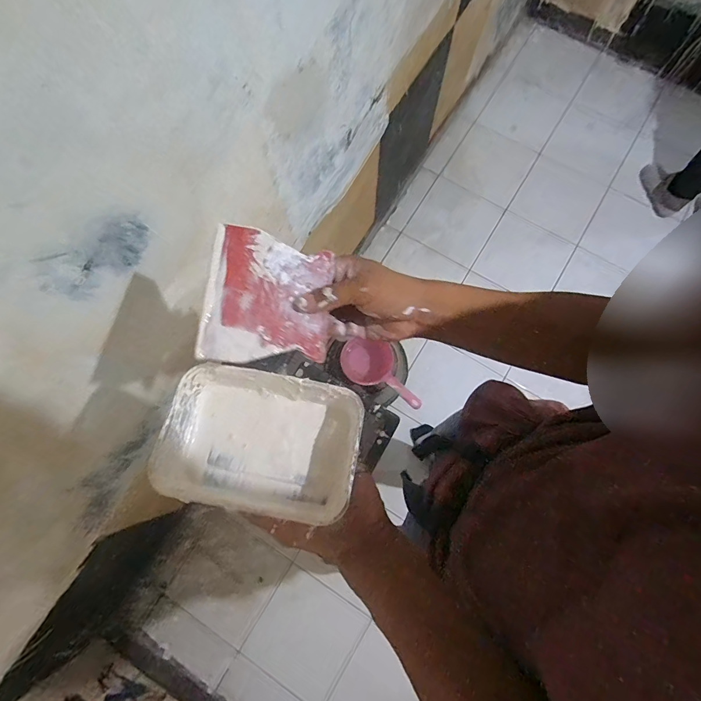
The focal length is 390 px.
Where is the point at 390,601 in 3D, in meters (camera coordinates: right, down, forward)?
(0.033, 0.211, 0.325)

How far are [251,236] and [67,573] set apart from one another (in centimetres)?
87.4

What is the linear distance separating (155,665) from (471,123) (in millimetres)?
2118

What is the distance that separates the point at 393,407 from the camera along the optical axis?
1.33 m

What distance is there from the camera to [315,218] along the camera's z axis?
930mm

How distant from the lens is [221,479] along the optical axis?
0.36 meters

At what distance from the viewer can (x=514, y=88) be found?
4.999 ft

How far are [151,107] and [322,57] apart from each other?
1.129 ft

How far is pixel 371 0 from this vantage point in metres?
0.65

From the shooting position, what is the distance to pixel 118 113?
1.247 feet

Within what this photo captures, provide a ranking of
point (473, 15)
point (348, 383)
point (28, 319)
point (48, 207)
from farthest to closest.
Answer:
point (473, 15) → point (348, 383) → point (28, 319) → point (48, 207)

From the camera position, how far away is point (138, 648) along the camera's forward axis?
3.690ft

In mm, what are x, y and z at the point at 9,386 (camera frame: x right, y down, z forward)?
(-387, 41, 440)

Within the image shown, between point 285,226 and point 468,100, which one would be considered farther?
point 468,100

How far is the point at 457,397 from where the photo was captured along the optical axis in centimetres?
129.7

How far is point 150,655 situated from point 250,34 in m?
1.51

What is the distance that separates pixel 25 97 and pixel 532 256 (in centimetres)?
157.0

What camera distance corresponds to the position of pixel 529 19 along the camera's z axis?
1545mm

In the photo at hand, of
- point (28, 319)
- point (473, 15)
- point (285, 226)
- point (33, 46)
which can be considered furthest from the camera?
point (473, 15)

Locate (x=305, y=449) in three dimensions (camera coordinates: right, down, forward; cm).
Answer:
(-4.3, 9.5, 37.4)

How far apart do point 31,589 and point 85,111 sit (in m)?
0.86

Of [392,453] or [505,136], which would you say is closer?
[392,453]

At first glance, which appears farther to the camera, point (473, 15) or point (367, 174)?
point (473, 15)
